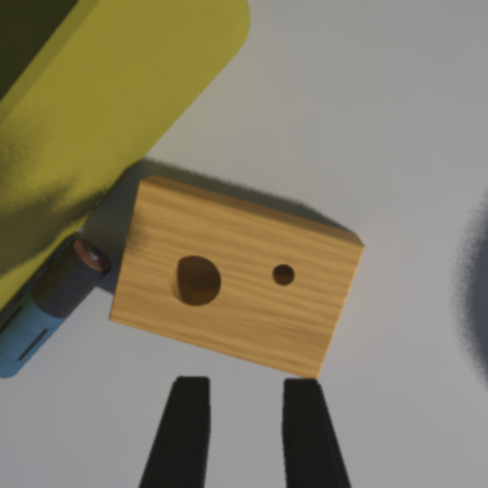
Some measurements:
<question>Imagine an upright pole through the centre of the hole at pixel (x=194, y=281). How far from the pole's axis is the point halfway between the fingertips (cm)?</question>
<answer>2.0 cm</answer>
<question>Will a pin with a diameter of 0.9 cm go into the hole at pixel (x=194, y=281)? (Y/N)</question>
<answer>Y</answer>
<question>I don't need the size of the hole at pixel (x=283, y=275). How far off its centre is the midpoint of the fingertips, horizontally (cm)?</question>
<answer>1.4 cm</answer>
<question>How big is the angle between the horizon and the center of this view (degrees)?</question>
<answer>75 deg</answer>
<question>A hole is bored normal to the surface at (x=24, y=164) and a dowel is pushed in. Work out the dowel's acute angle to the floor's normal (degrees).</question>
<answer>90 deg</answer>
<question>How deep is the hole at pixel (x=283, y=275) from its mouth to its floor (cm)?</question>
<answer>0.8 cm</answer>
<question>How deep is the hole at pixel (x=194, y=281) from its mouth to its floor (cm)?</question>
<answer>1.4 cm</answer>
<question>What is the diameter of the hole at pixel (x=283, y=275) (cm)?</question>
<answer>0.6 cm</answer>
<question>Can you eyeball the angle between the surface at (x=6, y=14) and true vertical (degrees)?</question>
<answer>90 deg</answer>
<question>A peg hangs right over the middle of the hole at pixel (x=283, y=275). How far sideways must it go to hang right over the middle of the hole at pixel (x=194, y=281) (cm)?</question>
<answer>2.5 cm</answer>
